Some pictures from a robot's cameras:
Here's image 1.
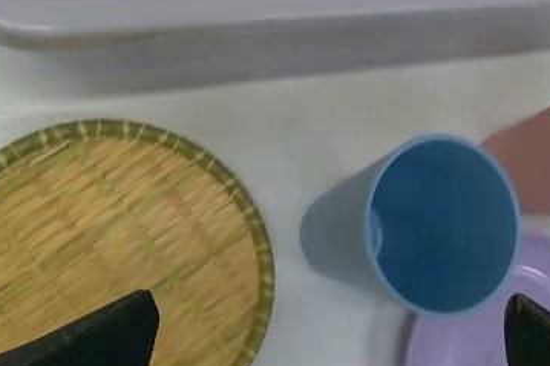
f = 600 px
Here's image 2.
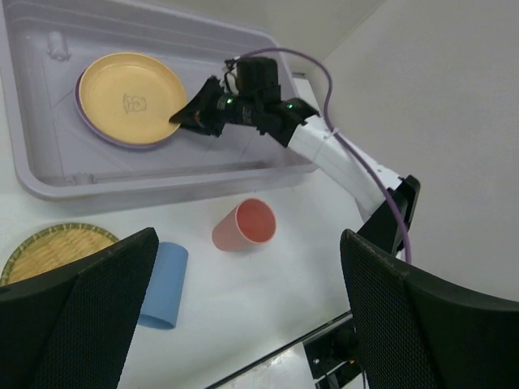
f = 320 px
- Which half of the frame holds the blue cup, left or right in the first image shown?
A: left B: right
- B
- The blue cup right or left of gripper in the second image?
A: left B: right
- A
